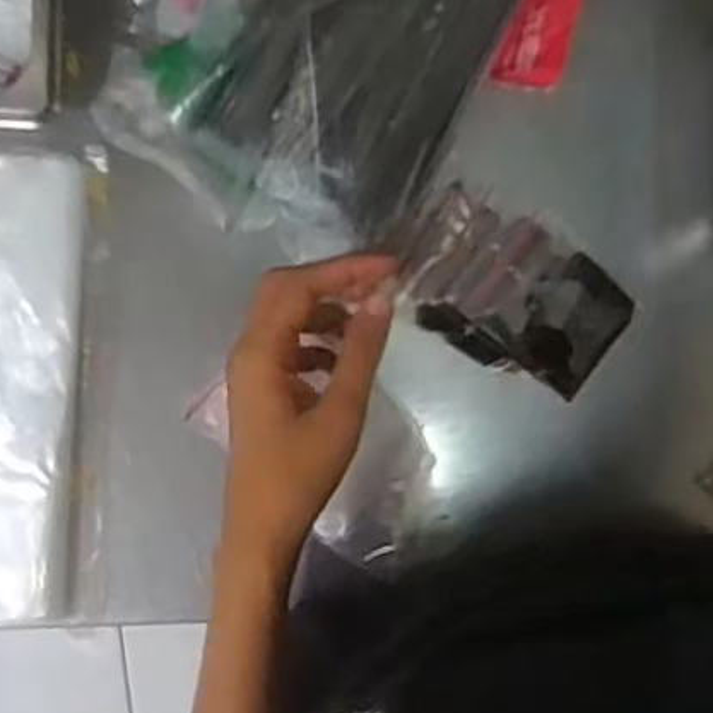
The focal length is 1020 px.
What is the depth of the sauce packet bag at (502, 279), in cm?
55.0
